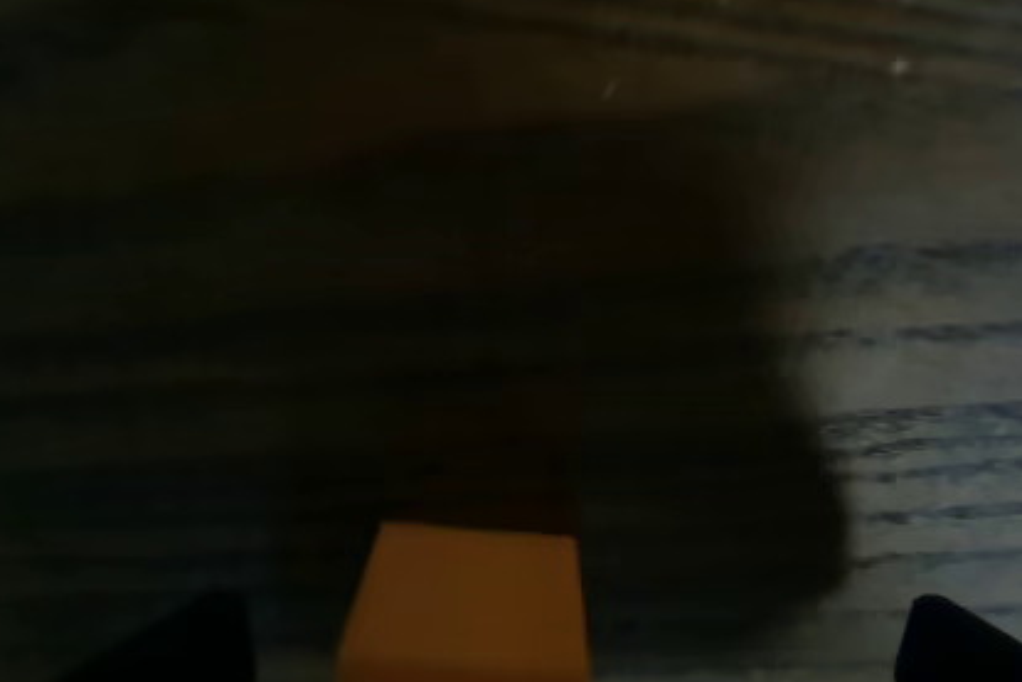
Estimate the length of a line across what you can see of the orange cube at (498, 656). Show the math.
Physical size: about 2.4 cm
Endpoints: (338, 656), (587, 656)
Size in pixels = 587 - 338 = 249 px
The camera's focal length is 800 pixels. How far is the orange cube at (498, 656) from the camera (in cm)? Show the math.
Distance = focal length * physical size / size in pixels = 800 * 2.4 / 249 = 7.7 cm
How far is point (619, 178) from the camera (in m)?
0.092
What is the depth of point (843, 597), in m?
0.109
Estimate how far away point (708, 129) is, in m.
0.091
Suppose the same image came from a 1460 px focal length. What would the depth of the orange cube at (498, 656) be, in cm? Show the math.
Distance = focal length * physical size / size in pixels = 1460 * 2.4 / 249 = 14.1 cm
